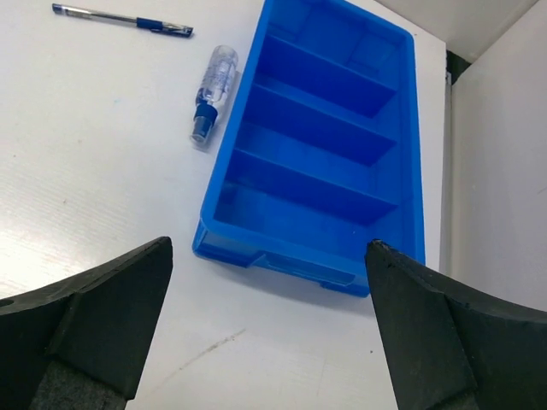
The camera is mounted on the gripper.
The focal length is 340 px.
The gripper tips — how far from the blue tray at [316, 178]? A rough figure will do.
Approximately 18 cm.
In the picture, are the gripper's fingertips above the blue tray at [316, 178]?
No.
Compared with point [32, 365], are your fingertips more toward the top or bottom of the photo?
Top.
